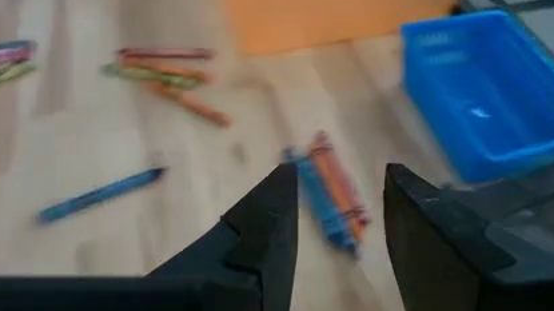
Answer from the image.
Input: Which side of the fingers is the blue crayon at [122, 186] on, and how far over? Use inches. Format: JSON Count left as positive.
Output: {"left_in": 5.9}
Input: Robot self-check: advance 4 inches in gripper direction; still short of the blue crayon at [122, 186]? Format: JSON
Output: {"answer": true}
